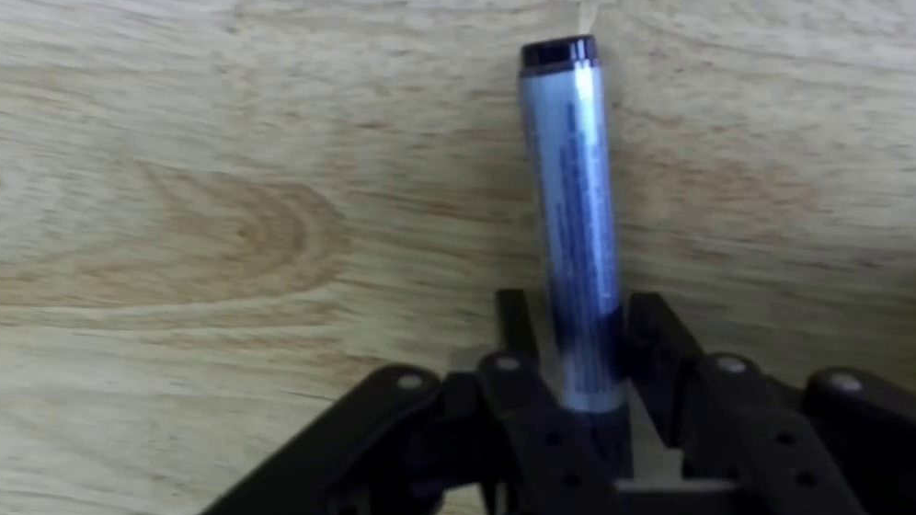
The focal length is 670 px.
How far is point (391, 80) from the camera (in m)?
0.165
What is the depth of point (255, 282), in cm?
18.3
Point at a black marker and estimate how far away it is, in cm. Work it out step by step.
Pixel: (575, 181)
Edge pixels: (547, 261), (617, 255)
Apparent span = √((617 - 547)² + (261 - 255)²) = 70 px
Actual span ≈ 1.6 cm
Depth = focal length · actual span / apparent span = 670 · 1.6 / 70 = 15.3 cm
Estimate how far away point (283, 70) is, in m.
0.167
